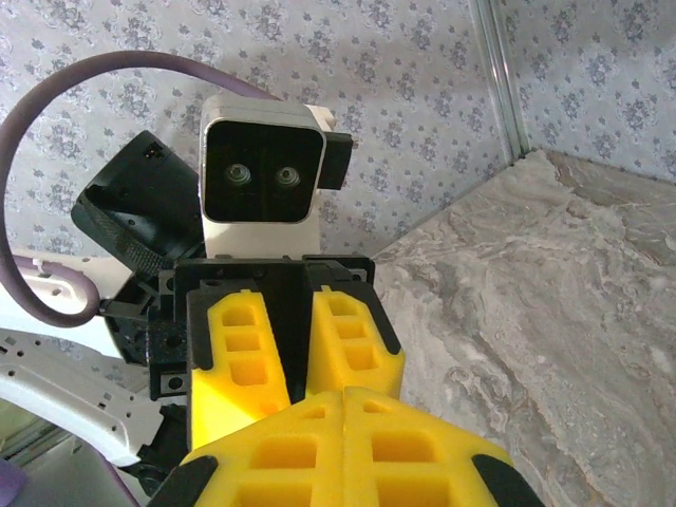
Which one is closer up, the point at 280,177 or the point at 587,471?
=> The point at 280,177.
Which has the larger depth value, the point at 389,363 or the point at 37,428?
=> The point at 37,428.
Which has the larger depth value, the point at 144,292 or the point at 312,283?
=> The point at 144,292.
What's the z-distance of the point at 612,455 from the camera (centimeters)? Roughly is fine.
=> 38 cm.
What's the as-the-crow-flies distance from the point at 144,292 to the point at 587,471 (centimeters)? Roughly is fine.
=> 42 cm.
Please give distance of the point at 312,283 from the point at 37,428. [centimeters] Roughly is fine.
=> 93 cm.
